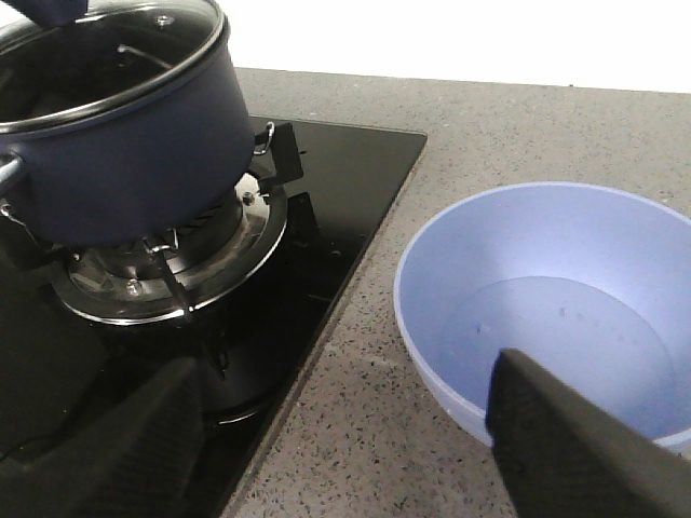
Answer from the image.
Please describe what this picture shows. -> A dark blue pot with a glass lid sits on a gas burner set in a black cooktop, beside an empty light blue bowl on a speckled countertop, with blurred dark gripper fingers in the foreground.
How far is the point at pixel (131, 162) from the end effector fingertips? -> ~20.8 centimetres
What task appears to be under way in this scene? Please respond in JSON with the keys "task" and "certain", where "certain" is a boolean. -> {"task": "handling kitchenware near a stove, with the exact action unclear", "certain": false}
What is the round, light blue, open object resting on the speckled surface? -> An empty bowl
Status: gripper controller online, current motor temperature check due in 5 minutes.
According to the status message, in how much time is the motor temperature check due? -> The motor temperature check is due in 5 minutes.
